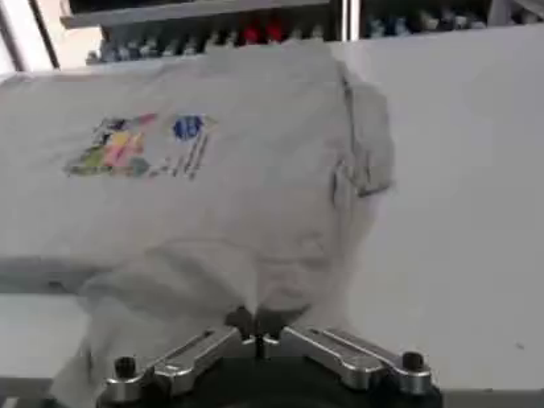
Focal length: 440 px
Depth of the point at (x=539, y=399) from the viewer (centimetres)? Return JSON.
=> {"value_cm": 22.7}
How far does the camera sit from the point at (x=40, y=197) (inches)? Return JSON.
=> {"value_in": 15.7}
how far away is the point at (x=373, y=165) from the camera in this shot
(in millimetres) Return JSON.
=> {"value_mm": 407}
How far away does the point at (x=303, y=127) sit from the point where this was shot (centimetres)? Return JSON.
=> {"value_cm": 45.7}
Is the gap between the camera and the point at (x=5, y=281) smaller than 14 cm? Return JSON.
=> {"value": false}
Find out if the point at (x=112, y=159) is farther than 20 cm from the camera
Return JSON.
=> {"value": true}
